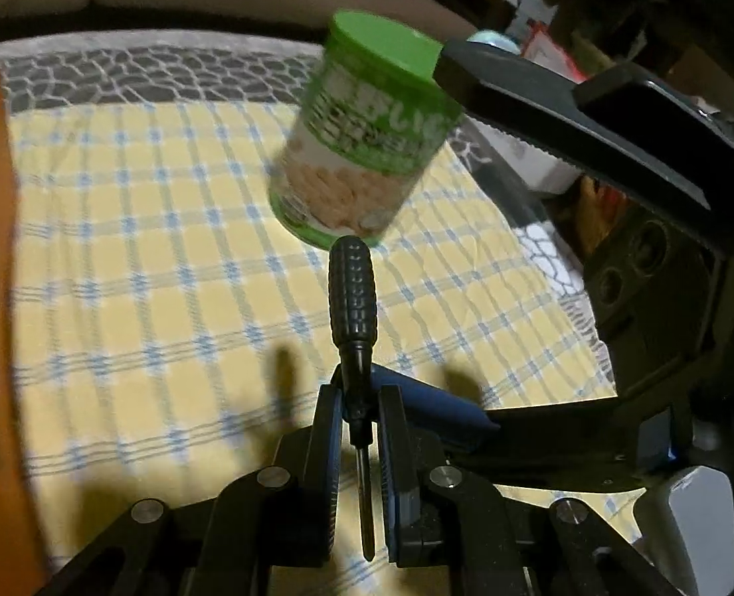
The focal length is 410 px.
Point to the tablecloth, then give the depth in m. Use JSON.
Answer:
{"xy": [148, 277], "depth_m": 0.213}

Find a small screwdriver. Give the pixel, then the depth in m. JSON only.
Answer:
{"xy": [351, 302], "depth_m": 0.139}

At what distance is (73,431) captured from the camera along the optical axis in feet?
0.478

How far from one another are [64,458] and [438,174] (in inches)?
15.79

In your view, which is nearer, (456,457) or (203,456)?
(456,457)

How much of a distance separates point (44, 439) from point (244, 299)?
0.457 ft

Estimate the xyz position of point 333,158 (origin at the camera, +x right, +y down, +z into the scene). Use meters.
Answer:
(-0.019, -0.082, 0.232)

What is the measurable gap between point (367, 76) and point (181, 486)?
222 mm

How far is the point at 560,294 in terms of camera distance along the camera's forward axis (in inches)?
15.46

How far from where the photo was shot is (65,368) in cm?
15.8

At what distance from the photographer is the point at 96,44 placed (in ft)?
1.046

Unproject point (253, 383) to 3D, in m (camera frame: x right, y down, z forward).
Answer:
(-0.060, 0.045, 0.207)

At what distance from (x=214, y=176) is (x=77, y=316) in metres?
0.149

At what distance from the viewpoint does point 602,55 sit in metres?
0.489

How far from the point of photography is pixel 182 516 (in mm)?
70

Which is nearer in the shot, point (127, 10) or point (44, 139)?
point (44, 139)

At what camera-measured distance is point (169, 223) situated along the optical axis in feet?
0.787

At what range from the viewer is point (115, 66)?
31.1 centimetres

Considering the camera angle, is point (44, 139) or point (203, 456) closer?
point (203, 456)
